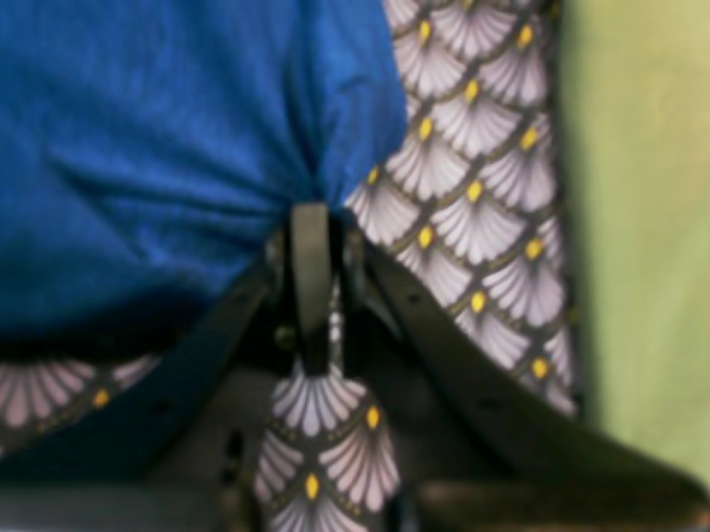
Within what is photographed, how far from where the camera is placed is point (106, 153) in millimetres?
109

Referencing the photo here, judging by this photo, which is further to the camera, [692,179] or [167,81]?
[692,179]

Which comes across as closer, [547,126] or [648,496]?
[648,496]

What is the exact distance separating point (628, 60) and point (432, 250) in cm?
11.1

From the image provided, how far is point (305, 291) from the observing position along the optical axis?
0.330 ft

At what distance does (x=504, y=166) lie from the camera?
0.16 m

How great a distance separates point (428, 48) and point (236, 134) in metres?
0.09

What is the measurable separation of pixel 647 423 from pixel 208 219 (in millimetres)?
162

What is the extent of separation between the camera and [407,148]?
0.15 metres

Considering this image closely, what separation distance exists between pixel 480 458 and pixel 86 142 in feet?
0.40

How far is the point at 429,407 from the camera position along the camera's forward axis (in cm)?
6.6

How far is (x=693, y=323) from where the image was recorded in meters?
0.16

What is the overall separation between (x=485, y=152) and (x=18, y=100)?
0.15m

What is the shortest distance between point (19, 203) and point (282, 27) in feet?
0.29

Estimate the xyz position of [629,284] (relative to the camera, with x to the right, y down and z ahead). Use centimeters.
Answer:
(9.9, 0.7, 15.3)

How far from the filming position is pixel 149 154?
0.367 ft

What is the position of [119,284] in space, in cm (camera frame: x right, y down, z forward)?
(-6.2, 0.5, 10.2)

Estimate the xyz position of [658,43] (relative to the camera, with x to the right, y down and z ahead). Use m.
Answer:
(0.122, -0.090, 0.171)

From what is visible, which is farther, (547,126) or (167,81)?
(547,126)

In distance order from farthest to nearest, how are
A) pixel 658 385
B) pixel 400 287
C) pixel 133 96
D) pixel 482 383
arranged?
pixel 658 385
pixel 133 96
pixel 400 287
pixel 482 383

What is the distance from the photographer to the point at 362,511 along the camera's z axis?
0.12 metres

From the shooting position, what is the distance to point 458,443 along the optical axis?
0.193ft

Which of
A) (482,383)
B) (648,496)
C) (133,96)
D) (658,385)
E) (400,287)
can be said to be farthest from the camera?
(658,385)
